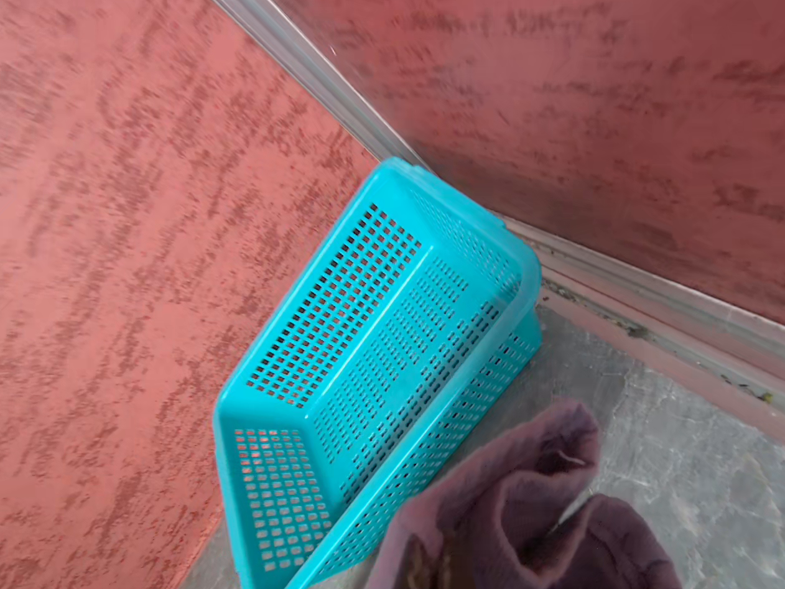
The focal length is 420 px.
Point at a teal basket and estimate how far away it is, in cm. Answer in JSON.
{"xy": [385, 347], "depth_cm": 49.7}
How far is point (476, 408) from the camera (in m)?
0.357
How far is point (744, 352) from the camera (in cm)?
31.0
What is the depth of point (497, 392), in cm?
36.8
